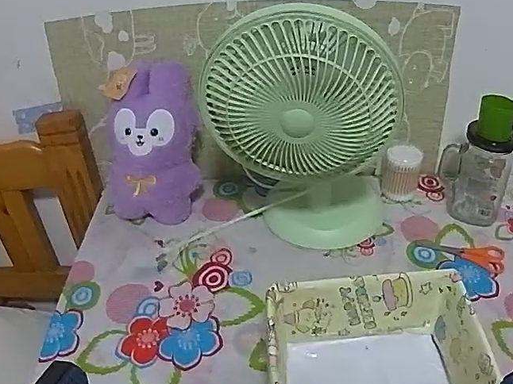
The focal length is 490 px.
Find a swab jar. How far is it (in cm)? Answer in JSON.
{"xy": [402, 173], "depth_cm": 70.0}
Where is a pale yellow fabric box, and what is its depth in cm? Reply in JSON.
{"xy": [376, 366], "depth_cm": 49.8}
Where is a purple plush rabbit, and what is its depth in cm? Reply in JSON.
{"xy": [154, 147], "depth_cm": 64.0}
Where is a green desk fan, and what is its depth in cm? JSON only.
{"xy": [305, 124], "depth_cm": 48.6}
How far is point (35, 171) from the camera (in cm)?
71.4
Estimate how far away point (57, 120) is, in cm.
66.1
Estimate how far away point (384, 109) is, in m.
0.48
